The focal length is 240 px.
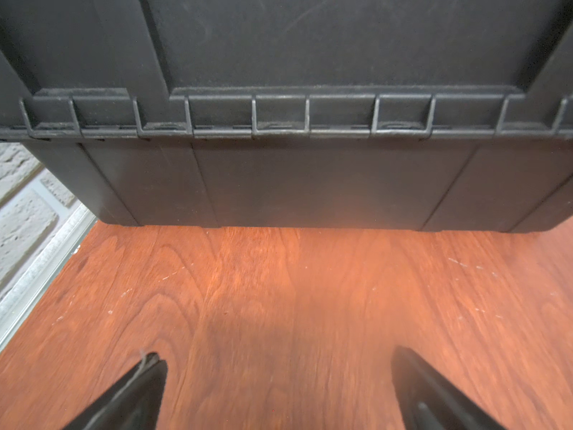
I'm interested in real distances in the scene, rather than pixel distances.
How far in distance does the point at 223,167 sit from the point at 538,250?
258 millimetres

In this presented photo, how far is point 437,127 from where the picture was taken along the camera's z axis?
0.120m

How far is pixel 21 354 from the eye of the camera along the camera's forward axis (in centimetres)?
15.6

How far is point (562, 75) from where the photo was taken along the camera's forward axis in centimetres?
10.3

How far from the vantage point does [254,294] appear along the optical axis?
7.02 inches

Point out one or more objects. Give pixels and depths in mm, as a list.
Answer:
- black toolbox (278, 178): 159 mm

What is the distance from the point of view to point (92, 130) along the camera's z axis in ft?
0.414

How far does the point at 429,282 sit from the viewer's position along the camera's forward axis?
18.4 centimetres

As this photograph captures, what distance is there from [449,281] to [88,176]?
27.4 centimetres

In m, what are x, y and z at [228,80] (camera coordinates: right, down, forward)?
(-0.028, -0.060, 0.115)

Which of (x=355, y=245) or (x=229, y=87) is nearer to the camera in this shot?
(x=229, y=87)

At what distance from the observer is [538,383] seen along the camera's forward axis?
14.4 cm

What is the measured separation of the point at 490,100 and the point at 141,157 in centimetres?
18.9

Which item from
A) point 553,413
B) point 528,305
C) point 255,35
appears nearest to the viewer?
point 255,35

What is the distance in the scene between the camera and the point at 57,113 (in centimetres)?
12.3

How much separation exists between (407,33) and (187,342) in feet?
0.648

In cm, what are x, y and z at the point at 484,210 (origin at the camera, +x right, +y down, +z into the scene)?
(14.5, -0.3, 17.8)

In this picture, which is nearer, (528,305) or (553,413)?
(553,413)
